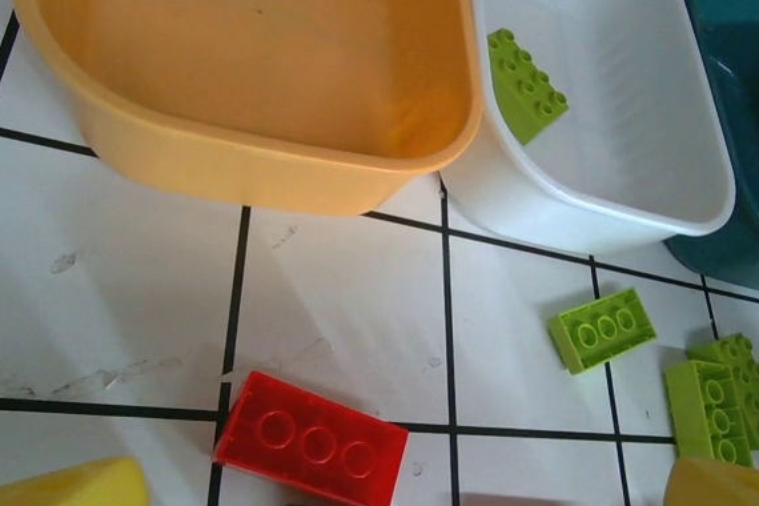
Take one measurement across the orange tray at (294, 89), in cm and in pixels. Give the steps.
Actual size ≈ 14.5 cm
Opposite edges: (72, 91), (478, 91)
Size in the image = 478 − 72 = 406 px
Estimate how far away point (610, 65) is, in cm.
36.5
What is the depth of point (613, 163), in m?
0.343
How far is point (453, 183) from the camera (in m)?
0.265
